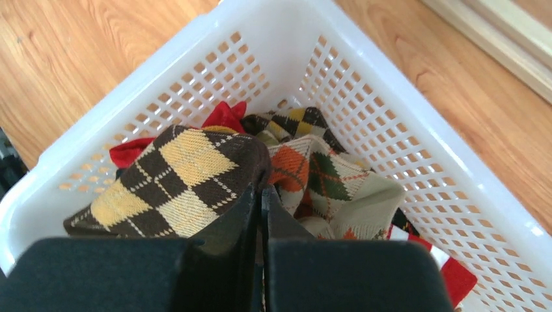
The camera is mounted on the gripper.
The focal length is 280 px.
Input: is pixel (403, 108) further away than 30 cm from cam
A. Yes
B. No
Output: B
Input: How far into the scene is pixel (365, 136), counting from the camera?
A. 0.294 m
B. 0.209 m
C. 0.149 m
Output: B
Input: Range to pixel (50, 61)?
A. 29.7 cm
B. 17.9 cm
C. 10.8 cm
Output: A
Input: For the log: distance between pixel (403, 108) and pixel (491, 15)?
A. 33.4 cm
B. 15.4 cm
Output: B
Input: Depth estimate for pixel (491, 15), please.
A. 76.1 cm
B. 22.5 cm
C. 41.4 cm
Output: B
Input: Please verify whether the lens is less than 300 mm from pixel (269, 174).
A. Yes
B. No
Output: A
